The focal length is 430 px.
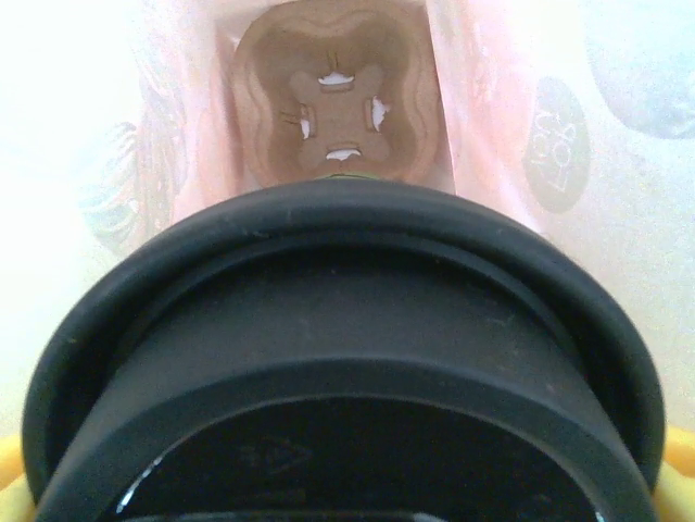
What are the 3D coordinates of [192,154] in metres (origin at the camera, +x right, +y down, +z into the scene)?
(-0.102, -0.066, 0.272)

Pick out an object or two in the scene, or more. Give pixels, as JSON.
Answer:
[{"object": "pastry", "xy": [337, 92]}]

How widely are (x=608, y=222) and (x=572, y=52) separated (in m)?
0.108

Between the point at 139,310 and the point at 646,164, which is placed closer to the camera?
the point at 139,310

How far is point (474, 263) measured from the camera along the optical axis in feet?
0.209

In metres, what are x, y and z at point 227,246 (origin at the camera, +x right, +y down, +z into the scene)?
(-0.018, -0.002, 0.062)

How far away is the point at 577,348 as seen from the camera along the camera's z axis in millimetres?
70

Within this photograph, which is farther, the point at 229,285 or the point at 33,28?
the point at 33,28

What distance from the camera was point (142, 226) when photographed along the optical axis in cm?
28.2

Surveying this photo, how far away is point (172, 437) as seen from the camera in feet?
0.160

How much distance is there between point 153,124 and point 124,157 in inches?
1.15

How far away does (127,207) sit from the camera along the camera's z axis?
0.279 meters

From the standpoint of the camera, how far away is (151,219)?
0.281 meters

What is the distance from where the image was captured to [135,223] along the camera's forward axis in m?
0.282

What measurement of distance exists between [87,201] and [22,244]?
0.185 feet

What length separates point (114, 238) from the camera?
284 millimetres

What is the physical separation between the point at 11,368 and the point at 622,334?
15.04 inches
